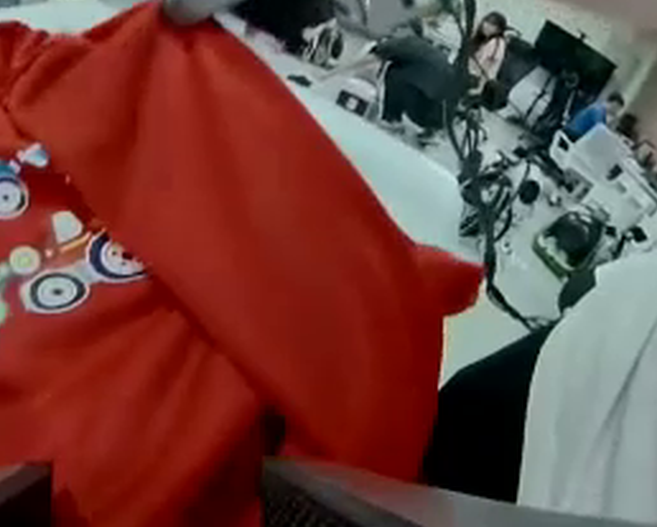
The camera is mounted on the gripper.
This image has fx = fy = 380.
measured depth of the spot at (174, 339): 13.9 cm
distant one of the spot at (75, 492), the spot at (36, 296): The spot at (36, 296)
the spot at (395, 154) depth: 42.7 cm
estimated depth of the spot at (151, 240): 15.6 cm
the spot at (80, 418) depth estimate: 10.3 cm
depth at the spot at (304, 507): 7.8 cm
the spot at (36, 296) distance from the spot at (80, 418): 6.0 cm
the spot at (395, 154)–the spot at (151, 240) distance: 32.7 cm
